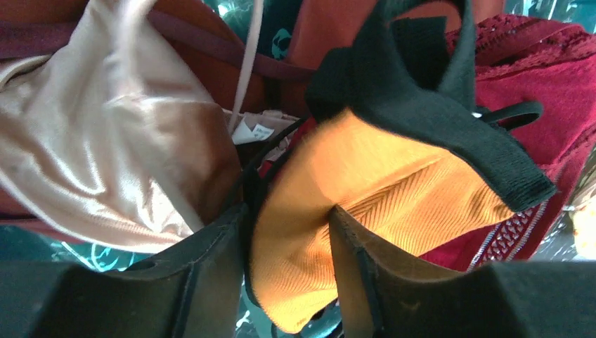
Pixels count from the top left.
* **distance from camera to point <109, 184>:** 14.4 centimeters
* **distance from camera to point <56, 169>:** 12.7 centimeters
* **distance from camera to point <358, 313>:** 9.0 centimeters
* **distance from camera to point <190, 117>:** 13.0 centimeters
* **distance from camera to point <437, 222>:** 14.1 centimeters
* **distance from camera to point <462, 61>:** 9.9 centimeters
